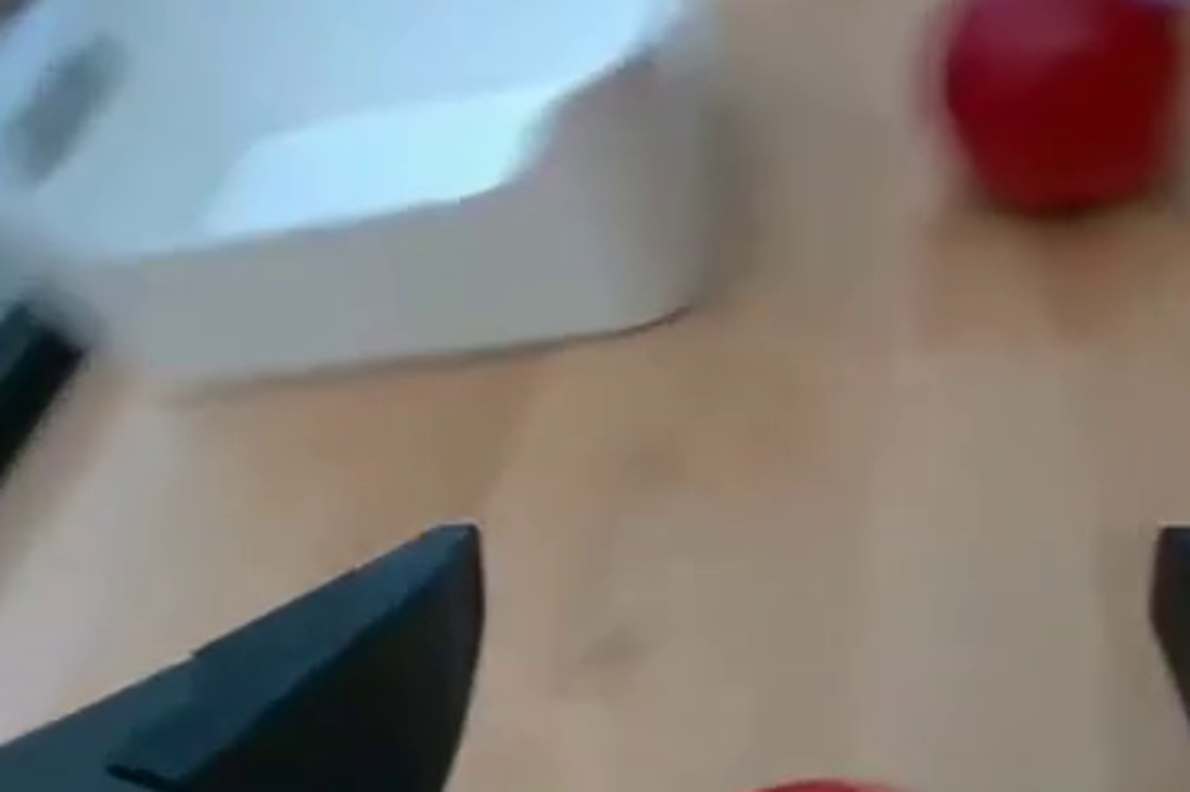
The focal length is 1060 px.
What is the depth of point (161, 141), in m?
0.341
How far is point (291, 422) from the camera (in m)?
0.295
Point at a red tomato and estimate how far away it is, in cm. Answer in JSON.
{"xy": [1064, 27], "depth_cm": 25.2}
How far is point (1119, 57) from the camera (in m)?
0.251
